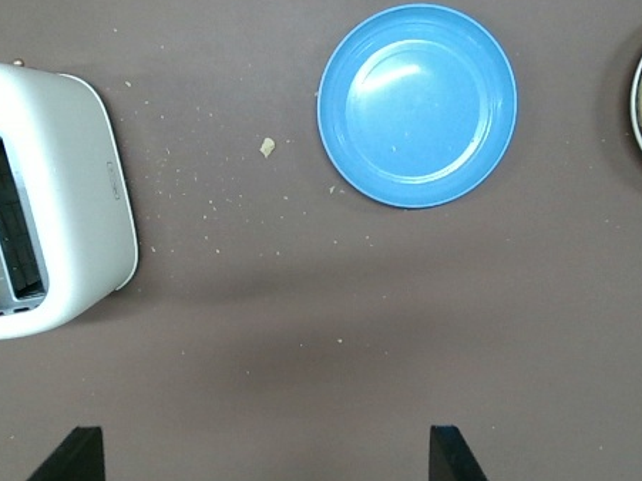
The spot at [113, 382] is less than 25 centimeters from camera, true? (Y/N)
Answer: N
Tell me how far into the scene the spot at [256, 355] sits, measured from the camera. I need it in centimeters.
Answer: 62 centimeters
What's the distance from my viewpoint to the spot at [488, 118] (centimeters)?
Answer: 56 centimeters
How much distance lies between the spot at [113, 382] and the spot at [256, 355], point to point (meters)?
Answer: 0.17 meters
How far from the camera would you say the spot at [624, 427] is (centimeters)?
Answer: 64 centimeters
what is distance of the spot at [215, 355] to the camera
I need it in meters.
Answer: 0.62 meters
